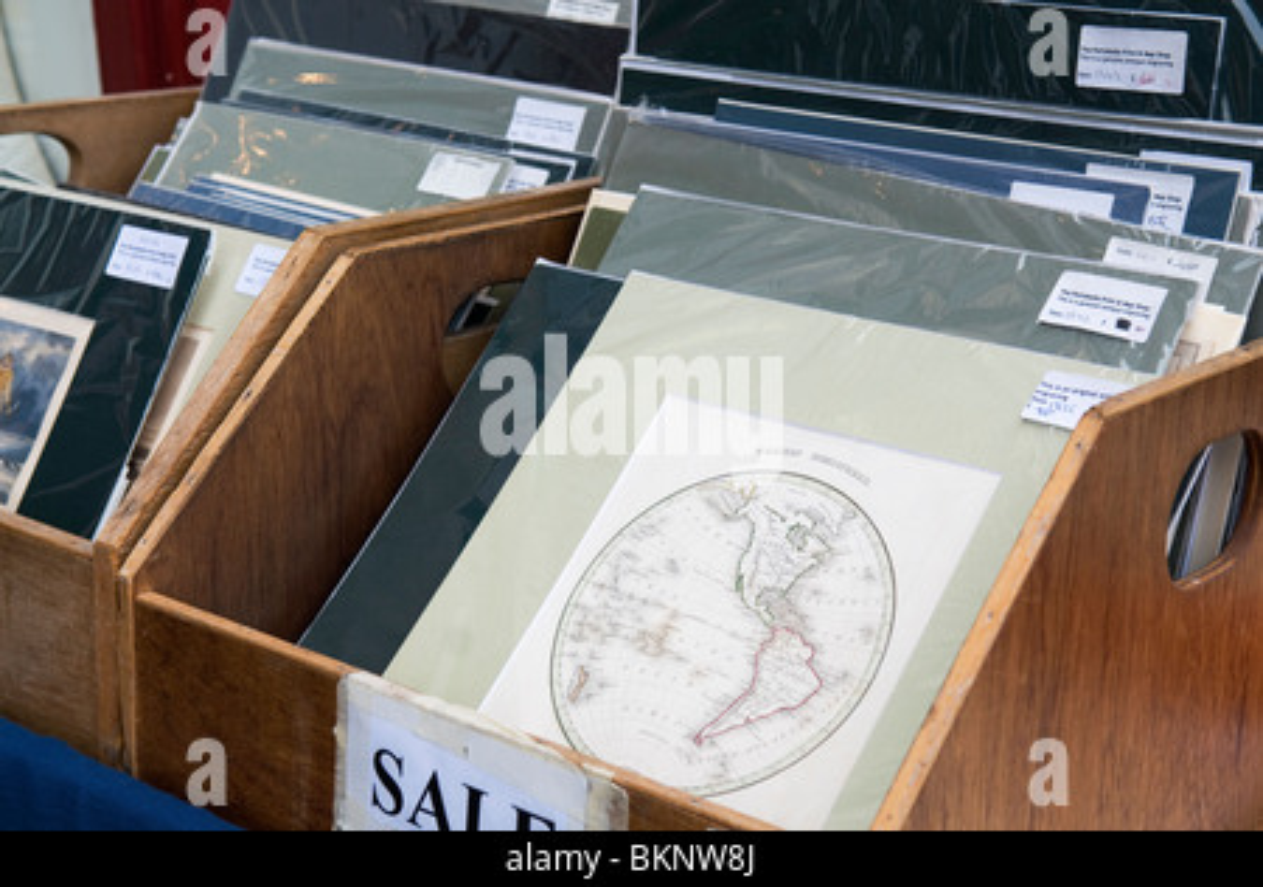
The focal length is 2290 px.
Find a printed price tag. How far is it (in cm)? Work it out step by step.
Position in the image: (1104, 307)
Endpoints: (1048, 301), (1160, 312)
Span in the image = √((1160 - 1048)² + (312 - 301)²) = 113 px
True span ≈ 5.9 cm
Depth = focal length × true span / span in the image = 2290 × 5.9 / 113 = 119.6 cm
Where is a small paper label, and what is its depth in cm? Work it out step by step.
Position in the image: (456, 770)
Endpoints: (341, 742), (624, 812)
Span in the image = √((624 - 341)² + (812 - 742)²) = 292 px
True span ≈ 13.8 cm
Depth = focal length × true span / span in the image = 2290 × 13.8 / 292 = 108.2 cm
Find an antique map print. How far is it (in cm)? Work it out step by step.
Position in the image: (742, 613)
Endpoints: (545, 736), (983, 472)
Span in the image = √((983 - 545)² + (736 - 472)²) = 511 px
True span ≈ 25.6 cm
Depth = focal length × true span / span in the image = 2290 × 25.6 / 511 = 114.7 cm
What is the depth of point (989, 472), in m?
1.137
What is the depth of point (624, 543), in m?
1.197
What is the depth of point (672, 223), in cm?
133.8
